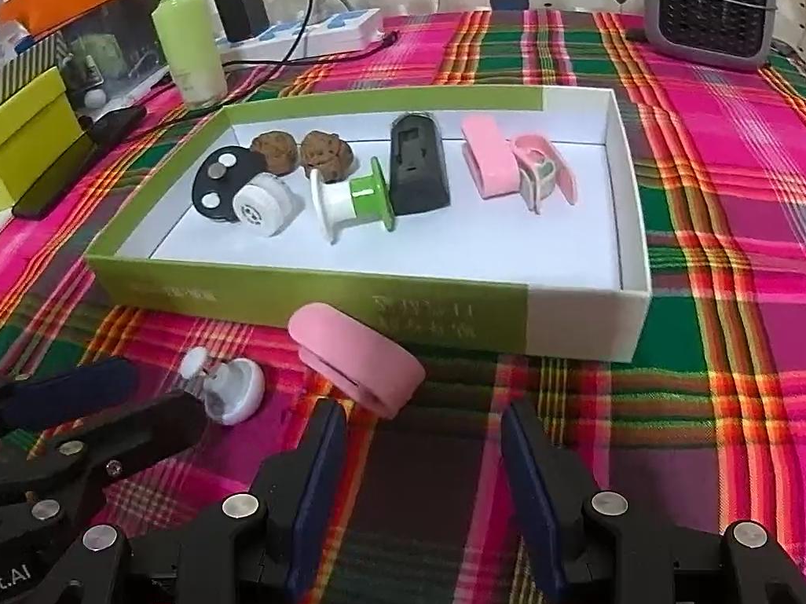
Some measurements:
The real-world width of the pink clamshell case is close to 2.2 centimetres.
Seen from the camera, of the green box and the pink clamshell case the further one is the green box.
